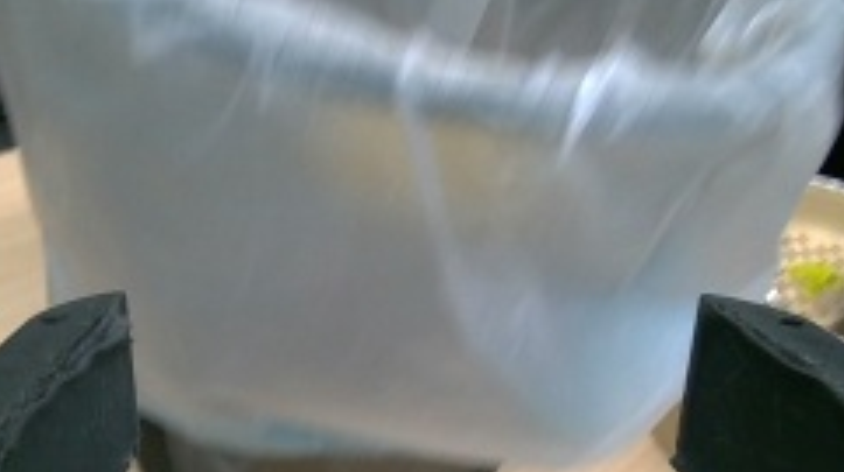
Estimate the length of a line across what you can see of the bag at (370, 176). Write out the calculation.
Real size ≈ 19.3 cm
Opposite edges: (26, 176), (810, 176)
Size in the image = 810 - 26 = 784 px
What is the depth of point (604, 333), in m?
0.184
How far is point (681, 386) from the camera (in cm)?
21.2
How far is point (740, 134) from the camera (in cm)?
15.8
